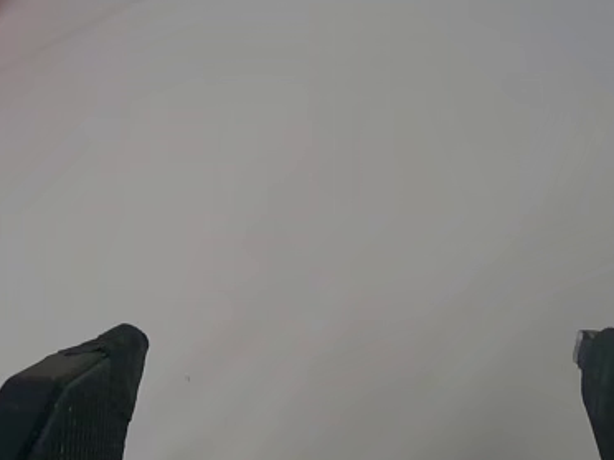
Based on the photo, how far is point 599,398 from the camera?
0.09 metres

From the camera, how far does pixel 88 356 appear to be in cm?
8.5

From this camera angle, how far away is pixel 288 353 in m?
0.18

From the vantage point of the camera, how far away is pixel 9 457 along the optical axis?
0.06 m

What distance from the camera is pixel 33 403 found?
0.07 meters

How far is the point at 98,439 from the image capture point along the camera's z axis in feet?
0.26

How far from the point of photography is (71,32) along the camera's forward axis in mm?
318

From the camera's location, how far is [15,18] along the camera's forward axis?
12.99 inches
